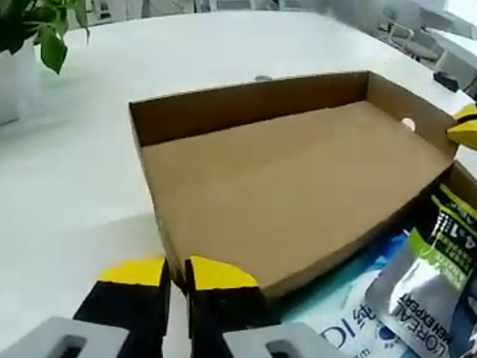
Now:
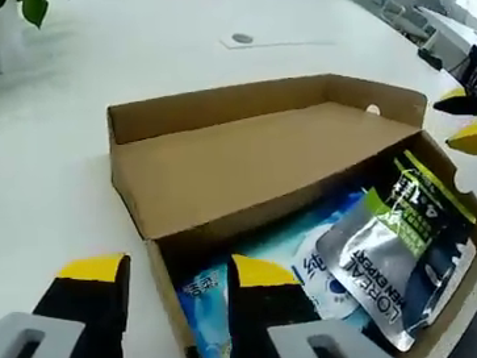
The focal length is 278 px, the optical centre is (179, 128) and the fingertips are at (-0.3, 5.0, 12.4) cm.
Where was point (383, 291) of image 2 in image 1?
[430, 330]
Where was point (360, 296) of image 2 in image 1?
[409, 339]
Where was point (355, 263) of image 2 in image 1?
[403, 308]
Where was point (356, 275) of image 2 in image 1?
[405, 319]
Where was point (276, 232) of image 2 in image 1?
[323, 284]
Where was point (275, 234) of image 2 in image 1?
[322, 287]
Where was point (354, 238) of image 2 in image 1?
[400, 283]
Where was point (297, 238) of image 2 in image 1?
[344, 289]
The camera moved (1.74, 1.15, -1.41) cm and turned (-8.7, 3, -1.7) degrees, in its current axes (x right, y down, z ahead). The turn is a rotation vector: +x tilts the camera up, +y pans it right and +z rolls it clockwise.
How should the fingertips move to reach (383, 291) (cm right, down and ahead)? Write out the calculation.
In image 1: (430, 330)
Lens distortion: too large to triangulate
Depth by eye ≈ 12.8 cm
Right of the camera ≈ 14.1 cm
Down from the camera ≈ 11.2 cm
From the fingertips = (right, down, depth) - fingertips = (14.1, 11.2, 12.8) - (-0.3, 5.0, 12.4) = (14.4, 6.2, 0.4) cm
Between the fingers? no
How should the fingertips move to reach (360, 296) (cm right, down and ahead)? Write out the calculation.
In image 1: (409, 339)
Lens distortion: too large to triangulate
Depth by eye ≈ 13.2 cm
Right of the camera ≈ 12.3 cm
Down from the camera ≈ 11.3 cm
From the fingertips = (right, down, depth) - fingertips = (12.3, 11.3, 13.2) - (-0.3, 5.0, 12.4) = (12.6, 6.3, 0.8) cm
Between the fingers? no
